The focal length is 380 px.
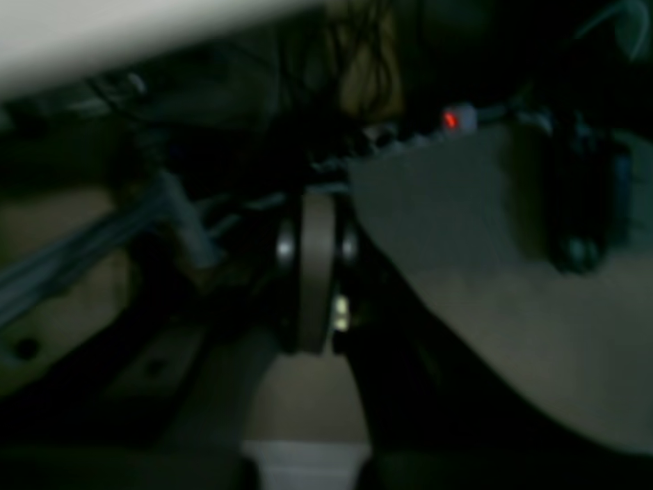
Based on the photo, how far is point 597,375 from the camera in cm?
20.7

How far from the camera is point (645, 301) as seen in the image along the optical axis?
0.627ft

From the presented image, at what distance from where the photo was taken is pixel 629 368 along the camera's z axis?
203mm

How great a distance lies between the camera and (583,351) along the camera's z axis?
0.671ft

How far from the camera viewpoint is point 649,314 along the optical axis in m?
0.192
